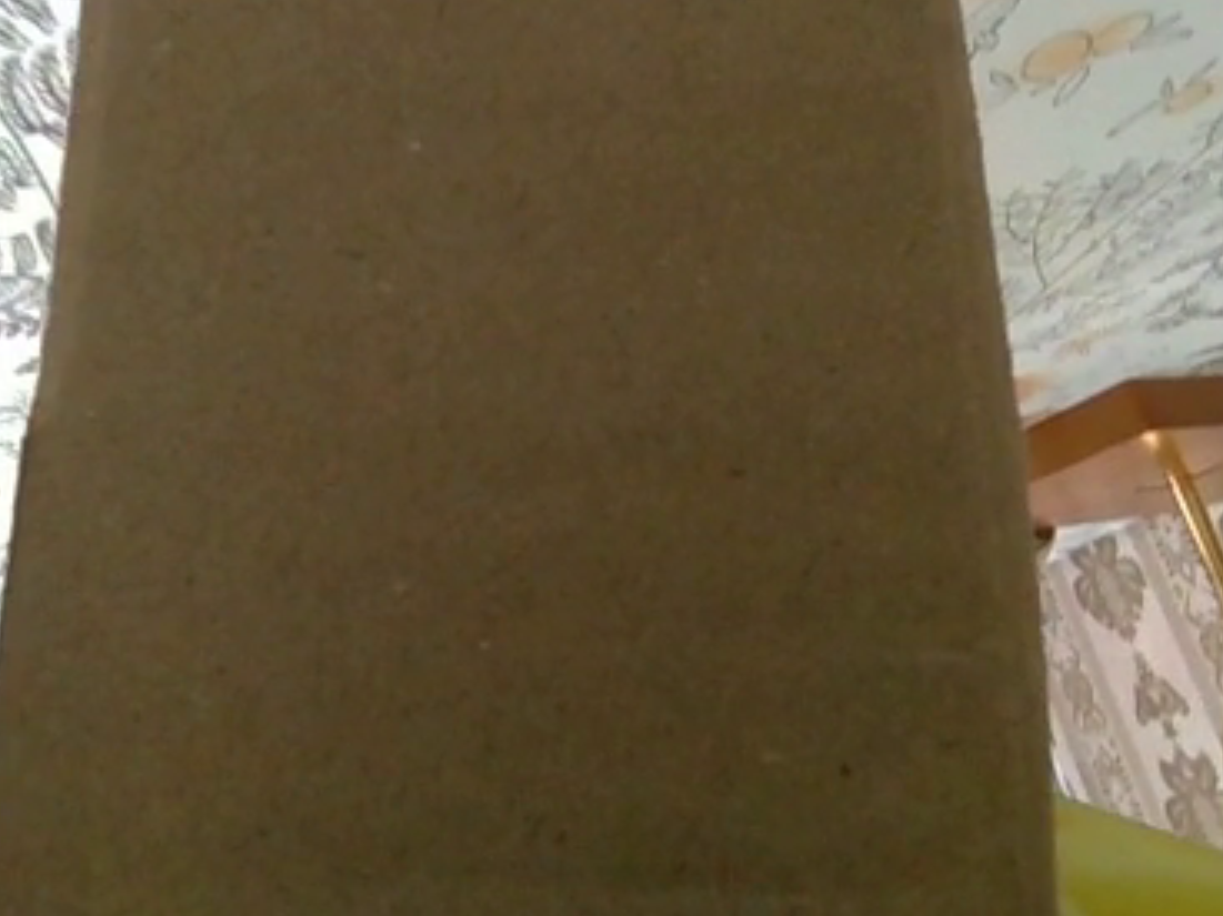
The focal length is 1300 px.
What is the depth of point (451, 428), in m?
0.07
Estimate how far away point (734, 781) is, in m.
0.07
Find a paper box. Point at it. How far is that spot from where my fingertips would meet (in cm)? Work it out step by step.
Where the fingertips would meet: pixel (489, 826), depth ≈ 9.4 cm
Paper box: pixel (504, 384), depth ≈ 7.1 cm
Forward = object depth - fingertip depth = 7.1 - 9.4 = -2.3 cm
Right of the fingertips ≈ 0.0 cm
Down from the fingertips ≈ -3.3 cm
Total distance = √(forward² + right² + down²) = √((-2.3)² + 0.0² + (-3.3)²) = 4.0 cm
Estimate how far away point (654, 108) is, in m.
0.07
